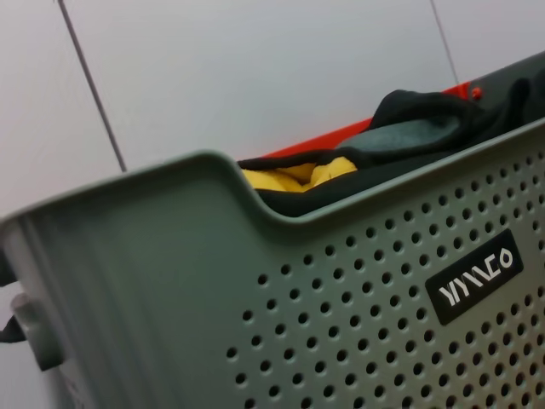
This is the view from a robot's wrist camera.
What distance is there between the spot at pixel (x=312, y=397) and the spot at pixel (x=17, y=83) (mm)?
Around 328 millimeters
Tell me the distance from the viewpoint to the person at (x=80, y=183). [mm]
Not visible
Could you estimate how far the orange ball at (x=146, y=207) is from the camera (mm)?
Not found
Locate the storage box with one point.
(x=171, y=282)
